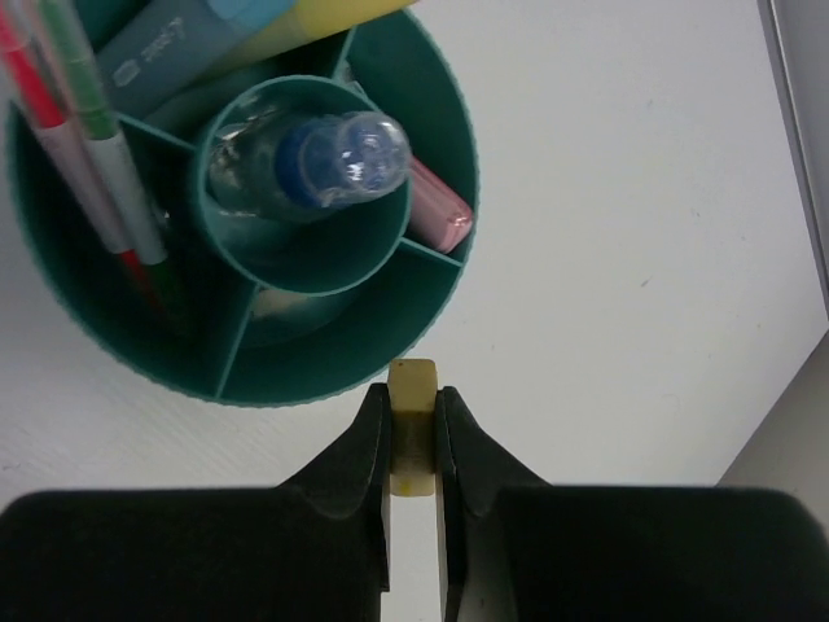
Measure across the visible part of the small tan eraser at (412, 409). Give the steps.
Actual span ≈ 3.5 cm
Endpoints: (412, 359), (412, 495)
Span in pixels = 495 - 359 = 136 px
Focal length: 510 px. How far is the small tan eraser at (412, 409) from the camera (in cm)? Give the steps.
Depth = focal length * actual span / span in pixels = 510 * 3.5 / 136 = 13.1 cm
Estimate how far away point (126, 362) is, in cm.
14.9
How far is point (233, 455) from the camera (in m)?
0.269
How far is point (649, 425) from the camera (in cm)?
44.5
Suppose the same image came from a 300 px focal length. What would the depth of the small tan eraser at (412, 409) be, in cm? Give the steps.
Depth = focal length * actual span / span in pixels = 300 * 3.5 / 136 = 7.7 cm
